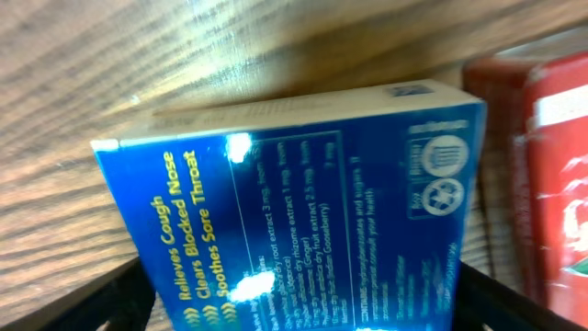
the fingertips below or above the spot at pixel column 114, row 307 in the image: above
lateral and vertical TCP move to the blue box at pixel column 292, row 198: right 0.0 in, up 1.5 in
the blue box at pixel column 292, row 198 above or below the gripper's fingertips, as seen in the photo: above
